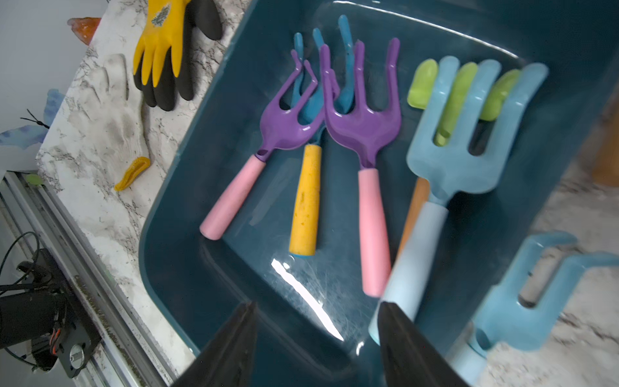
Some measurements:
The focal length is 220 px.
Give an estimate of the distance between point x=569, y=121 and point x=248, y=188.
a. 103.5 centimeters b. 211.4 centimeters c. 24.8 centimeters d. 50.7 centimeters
c
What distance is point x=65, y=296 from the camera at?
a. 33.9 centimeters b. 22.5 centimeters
a
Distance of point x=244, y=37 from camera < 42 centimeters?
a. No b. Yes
b
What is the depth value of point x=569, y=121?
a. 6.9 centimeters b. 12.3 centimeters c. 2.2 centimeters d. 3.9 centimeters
b
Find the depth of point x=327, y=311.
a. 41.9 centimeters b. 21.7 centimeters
b
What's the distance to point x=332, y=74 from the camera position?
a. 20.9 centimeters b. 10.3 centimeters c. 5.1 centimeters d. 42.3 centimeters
a
